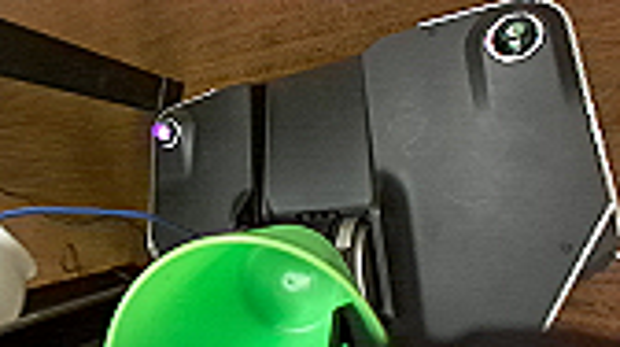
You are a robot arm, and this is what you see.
Is the green cup at (245, 293) set back farther from the camera than the surface at (470, 164)?
(A) Yes
(B) No
B

Between the surface at (23, 167) and the surface at (426, 227), what's closest to the camera?
(A) the surface at (426, 227)
(B) the surface at (23, 167)
A

Not the pixel distance, the real one: how far is the green cup at (245, 293) from the surface at (470, 164)?
(A) 30.9 cm
(B) 16.2 cm
A

The surface at (230, 308) nearer to the lens than the surface at (153, 53)?
(A) No
(B) Yes
B

Not the pixel distance, the real one: how far is the surface at (555, 223) from the surface at (426, 227)?
(A) 12.4 cm
(B) 20.8 cm
(C) 7.4 cm
A

